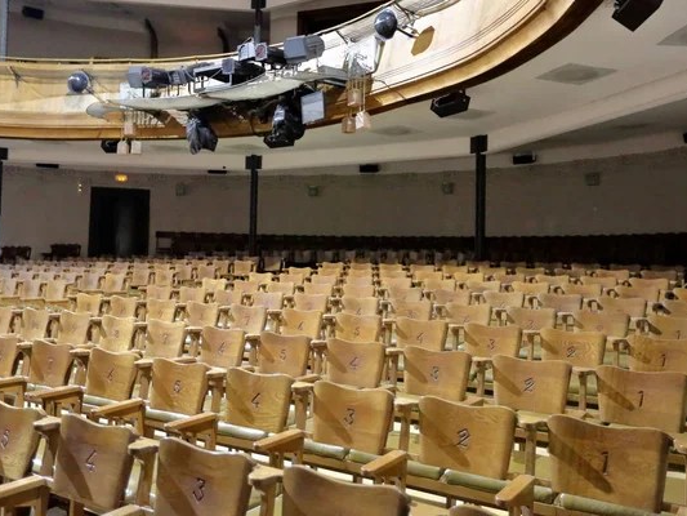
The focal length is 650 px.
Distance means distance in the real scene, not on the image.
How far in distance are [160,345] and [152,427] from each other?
117cm

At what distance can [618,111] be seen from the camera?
7.56 m

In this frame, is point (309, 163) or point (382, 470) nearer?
point (382, 470)

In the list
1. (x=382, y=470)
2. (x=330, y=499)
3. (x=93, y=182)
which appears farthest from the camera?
(x=93, y=182)

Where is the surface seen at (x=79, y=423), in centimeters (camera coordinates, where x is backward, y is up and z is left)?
(-239, -61, 97)

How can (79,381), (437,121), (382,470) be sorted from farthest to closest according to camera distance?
1. (437,121)
2. (79,381)
3. (382,470)

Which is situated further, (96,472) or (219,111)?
(219,111)

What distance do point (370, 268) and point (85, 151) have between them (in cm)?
645

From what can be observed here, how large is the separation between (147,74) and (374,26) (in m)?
3.25

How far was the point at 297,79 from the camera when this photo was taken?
300 inches

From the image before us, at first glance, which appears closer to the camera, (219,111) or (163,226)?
(219,111)

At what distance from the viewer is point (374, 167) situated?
44.8 ft

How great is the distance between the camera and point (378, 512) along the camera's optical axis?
68.5 inches

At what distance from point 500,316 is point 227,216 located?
11.0 metres

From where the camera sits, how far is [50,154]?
1195 cm

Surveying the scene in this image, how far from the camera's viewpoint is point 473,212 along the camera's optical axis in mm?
13370

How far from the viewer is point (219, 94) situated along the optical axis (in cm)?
821

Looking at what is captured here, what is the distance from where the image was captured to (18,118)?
10.0 m

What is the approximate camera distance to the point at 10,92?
33.1 ft

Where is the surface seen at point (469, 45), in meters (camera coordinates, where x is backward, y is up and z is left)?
(-6.46, 2.08, -1.24)

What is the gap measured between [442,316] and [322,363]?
1476 millimetres

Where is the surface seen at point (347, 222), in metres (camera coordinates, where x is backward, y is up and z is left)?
(-14.77, 0.80, -0.09)

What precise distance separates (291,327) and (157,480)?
2.86m
